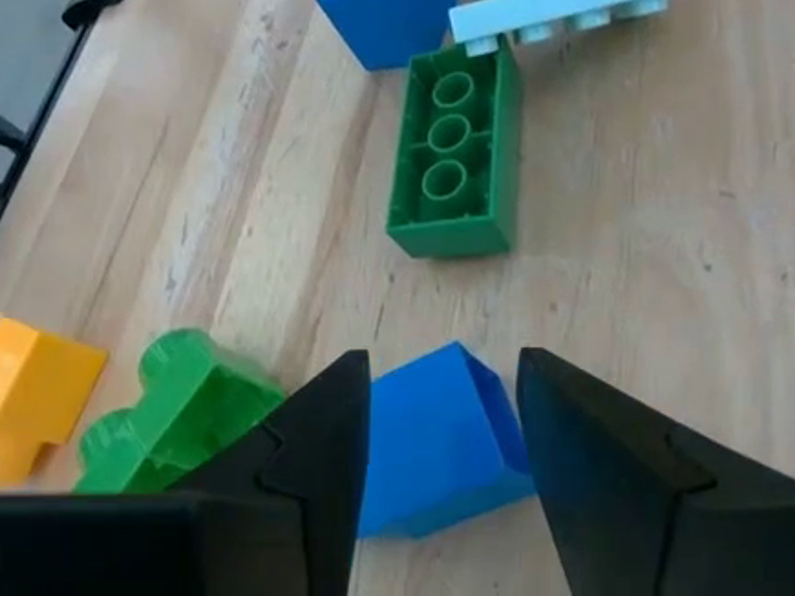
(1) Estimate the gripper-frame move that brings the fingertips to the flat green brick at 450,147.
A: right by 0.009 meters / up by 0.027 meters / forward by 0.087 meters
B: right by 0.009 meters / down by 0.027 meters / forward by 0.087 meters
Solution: A
